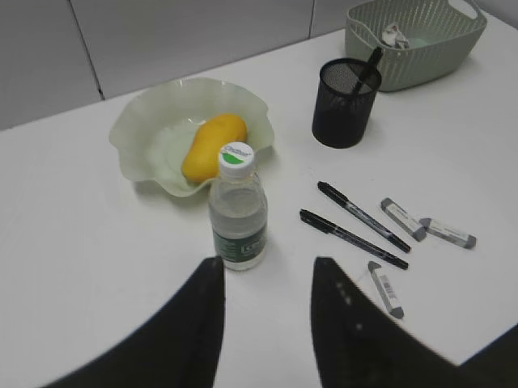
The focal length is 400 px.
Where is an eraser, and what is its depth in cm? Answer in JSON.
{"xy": [391, 208], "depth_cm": 49.7}
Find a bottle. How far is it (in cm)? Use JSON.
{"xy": [238, 206], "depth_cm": 36.2}
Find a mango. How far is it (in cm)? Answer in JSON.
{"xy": [225, 128], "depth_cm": 52.0}
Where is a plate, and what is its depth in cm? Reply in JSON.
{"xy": [151, 135], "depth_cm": 56.7}
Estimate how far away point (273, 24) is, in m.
0.71
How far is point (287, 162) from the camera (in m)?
0.56
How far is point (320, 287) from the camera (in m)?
0.10
